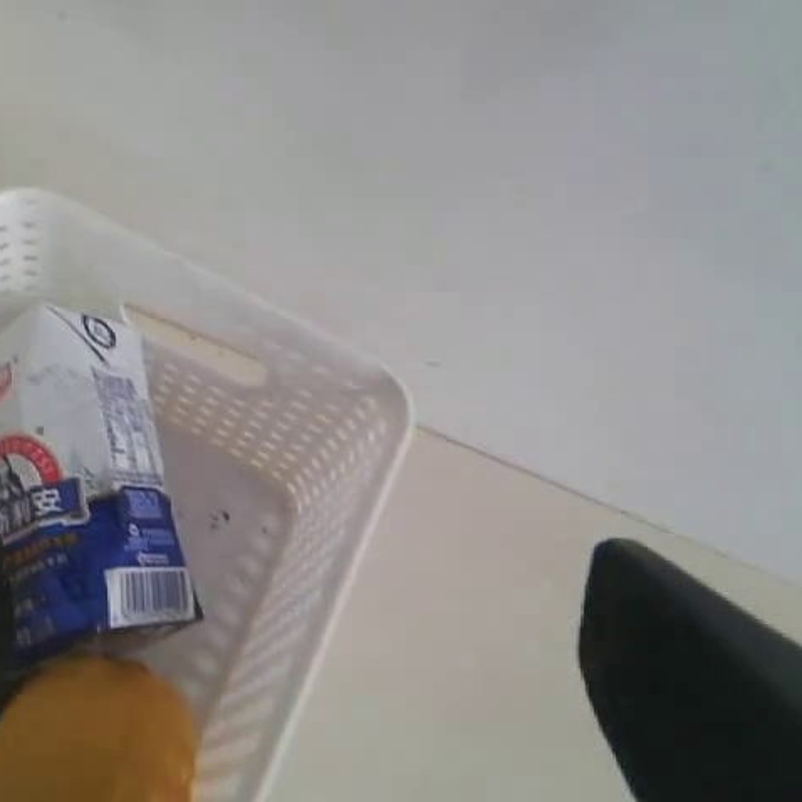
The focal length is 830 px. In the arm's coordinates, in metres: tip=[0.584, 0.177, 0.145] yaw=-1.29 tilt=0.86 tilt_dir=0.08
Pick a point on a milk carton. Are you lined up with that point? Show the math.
Milk carton: at (72, 502)
Spot straight below the gripper: (183, 693)
Error right in the image ~ -0.036 m
Error up in the image ~ 0.046 m
Image right, in the arm's axes = (cos(yaw), sin(yaw)) = (cos(-1.29), sin(-1.29)) = (0.277, -0.961)
Image up, in the arm's axes = (-sin(yaw), cos(yaw)) = (0.961, 0.277)
Move = error right * image right + error up * image up = -0.036 * (0.277, -0.961) + 0.046 * (0.961, 0.277) = (0.034, 0.047) m
Goal = tip + move = (0.584, 0.177) + (0.034, 0.047) = (0.618, 0.224) m
Distance to move = sqrt(0.034**2 + 0.047**2) = 0.058 m
Lined up (within 0.02 m)? 0.058 >= 0.02, so no
